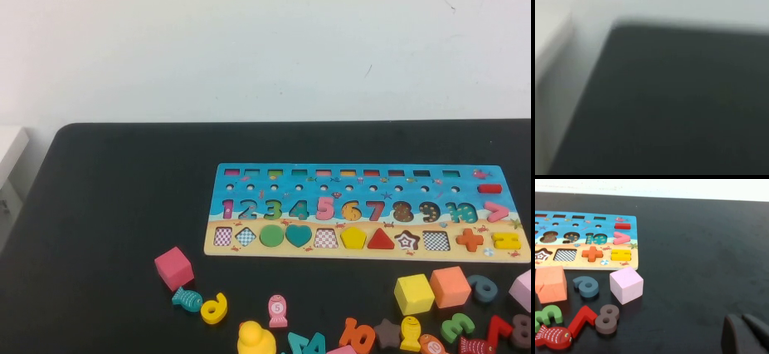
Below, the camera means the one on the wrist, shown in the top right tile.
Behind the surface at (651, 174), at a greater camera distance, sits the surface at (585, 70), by 0.310 metres.
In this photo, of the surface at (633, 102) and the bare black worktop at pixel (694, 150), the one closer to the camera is the bare black worktop at pixel (694, 150).
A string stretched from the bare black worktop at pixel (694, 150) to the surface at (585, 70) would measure 0.319 metres.
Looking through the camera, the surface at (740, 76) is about 0.510 metres away.
